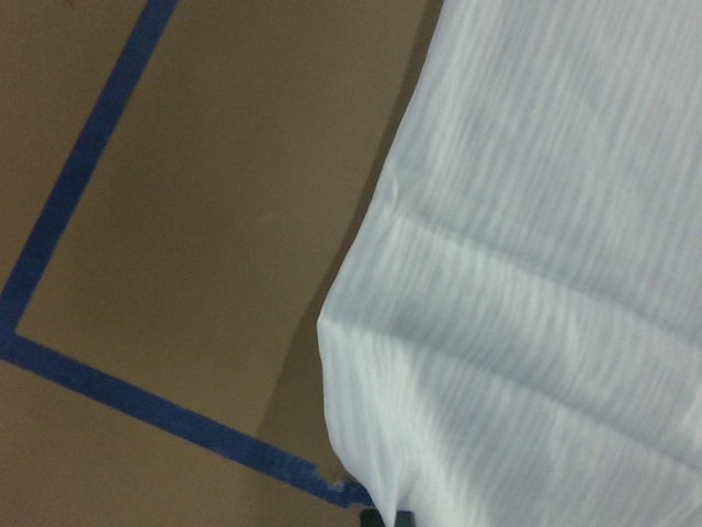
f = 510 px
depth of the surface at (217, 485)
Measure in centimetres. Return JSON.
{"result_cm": 18}
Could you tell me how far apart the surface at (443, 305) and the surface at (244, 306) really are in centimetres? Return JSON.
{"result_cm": 7}
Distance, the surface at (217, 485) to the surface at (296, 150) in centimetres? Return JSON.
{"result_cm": 12}
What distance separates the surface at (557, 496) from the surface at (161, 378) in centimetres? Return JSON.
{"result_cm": 15}
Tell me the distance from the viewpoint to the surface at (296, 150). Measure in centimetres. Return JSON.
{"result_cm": 18}
